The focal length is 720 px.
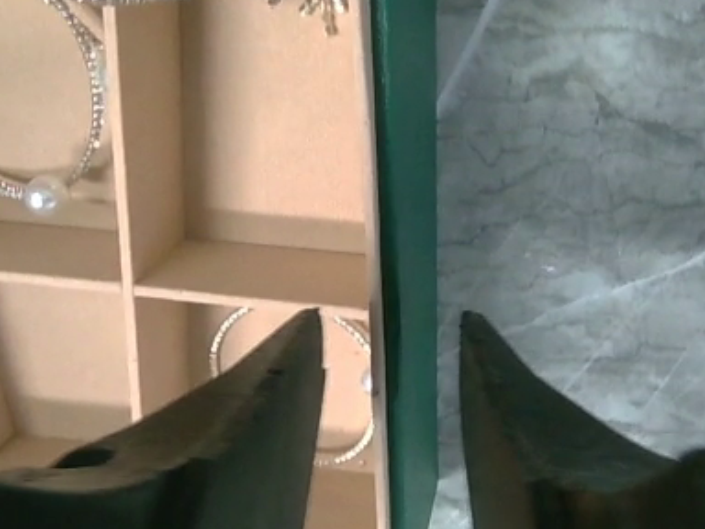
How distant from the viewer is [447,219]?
199mm

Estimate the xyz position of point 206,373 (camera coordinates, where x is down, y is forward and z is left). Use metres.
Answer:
(0.035, 0.237, 0.046)

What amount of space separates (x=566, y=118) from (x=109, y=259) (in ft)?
0.424

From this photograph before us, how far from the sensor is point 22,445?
0.866ft

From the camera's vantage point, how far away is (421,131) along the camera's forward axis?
0.537 feet

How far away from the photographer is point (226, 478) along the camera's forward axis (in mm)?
81

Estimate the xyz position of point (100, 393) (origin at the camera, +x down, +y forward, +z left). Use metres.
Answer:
(0.044, 0.253, 0.085)

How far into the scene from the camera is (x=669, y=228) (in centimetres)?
18.4

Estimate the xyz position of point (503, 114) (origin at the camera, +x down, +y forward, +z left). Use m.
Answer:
(-0.039, 0.183, -0.039)

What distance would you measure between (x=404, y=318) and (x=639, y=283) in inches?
3.04

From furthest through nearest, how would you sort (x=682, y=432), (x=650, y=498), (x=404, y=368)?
(x=682, y=432) → (x=404, y=368) → (x=650, y=498)

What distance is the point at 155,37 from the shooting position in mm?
178

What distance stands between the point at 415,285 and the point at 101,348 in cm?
12.5

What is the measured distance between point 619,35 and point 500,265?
0.069 m

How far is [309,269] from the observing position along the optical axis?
20.0 cm

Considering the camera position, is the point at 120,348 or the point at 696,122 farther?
the point at 120,348

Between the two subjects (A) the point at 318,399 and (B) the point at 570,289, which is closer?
(A) the point at 318,399

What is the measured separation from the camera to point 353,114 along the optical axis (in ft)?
0.628

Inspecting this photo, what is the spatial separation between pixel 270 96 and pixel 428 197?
52 millimetres

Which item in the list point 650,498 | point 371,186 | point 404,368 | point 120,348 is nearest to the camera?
point 650,498

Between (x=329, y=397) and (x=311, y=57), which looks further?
(x=329, y=397)

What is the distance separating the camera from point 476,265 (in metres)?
0.203

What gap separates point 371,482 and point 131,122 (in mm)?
132
